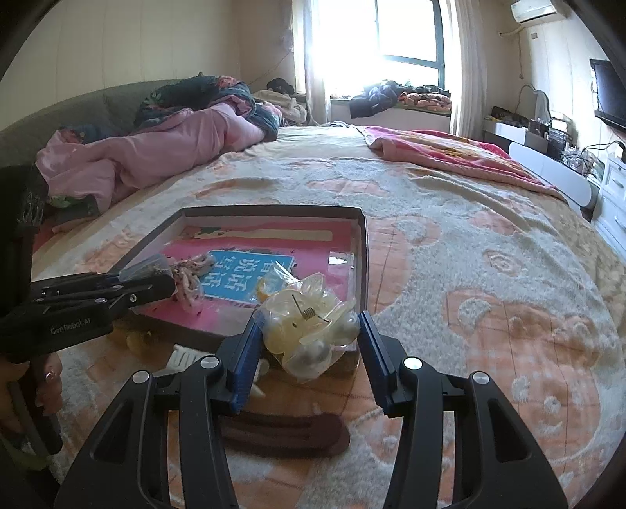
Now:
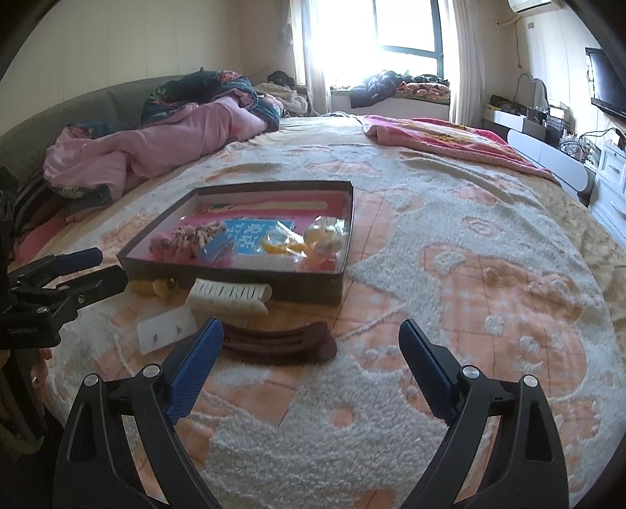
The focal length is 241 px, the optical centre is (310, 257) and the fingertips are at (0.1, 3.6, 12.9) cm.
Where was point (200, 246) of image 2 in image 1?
[184, 288]
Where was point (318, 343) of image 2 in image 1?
[330, 444]
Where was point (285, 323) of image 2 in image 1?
[287, 402]
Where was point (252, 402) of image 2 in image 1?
[252, 500]
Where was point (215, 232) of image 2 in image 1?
[201, 269]
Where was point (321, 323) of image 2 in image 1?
[332, 417]
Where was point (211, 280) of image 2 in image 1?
[194, 349]
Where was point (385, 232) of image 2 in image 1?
[401, 272]
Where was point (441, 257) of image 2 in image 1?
[465, 306]
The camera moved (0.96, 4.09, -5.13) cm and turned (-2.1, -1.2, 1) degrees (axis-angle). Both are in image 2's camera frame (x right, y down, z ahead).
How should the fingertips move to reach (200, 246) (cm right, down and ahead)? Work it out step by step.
In image 1: (184, 288)
Lens distortion: too large to triangulate
Depth by eye ≈ 27.6 cm
Right of the camera ≈ -13.6 cm
Down from the camera ≈ -1.3 cm
From the fingertips = (right, down, depth) − fingertips = (-13.6, -1.3, 27.6) − (0.1, 3.6, 12.9) = (-13.7, -4.9, 14.7) cm
Between the fingers? no
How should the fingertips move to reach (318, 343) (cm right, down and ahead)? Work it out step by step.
In image 1: (330, 444)
Lens distortion: too large to triangulate
Depth by eye ≈ 16.1 cm
Right of the camera ≈ 0.6 cm
Down from the camera ≈ 6.0 cm
From the fingertips = (right, down, depth) − fingertips = (0.6, 6.0, 16.1) − (0.1, 3.6, 12.9) = (0.5, 2.4, 3.2) cm
Between the fingers? no
